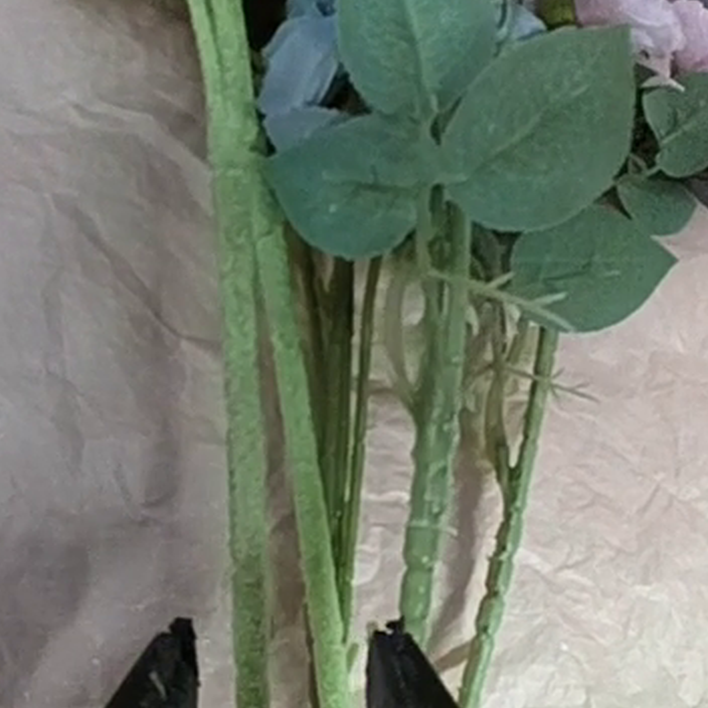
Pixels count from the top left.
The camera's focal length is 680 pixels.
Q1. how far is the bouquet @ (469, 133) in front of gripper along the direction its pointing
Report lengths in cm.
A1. 5.6 cm in the pointing direction.

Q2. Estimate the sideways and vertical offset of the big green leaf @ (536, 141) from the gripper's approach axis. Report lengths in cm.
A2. Move the gripper 4.3 cm right and 6.8 cm up.

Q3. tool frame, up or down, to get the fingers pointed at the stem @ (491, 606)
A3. In gripper coordinates, the vertical direction toward the stem @ (491, 606) is down.

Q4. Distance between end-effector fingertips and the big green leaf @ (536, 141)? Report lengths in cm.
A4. Estimated at 9.4 cm.

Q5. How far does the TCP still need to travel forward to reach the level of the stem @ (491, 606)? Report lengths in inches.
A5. Something like 1.4 in.

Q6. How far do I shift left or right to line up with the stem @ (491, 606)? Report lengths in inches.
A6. That's 1.9 in right.

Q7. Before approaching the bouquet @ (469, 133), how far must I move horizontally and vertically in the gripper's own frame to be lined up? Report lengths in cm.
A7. To line the gripper up with the bouquet @ (469, 133) in its own frame, it should move 3.3 cm right and 6.7 cm up.

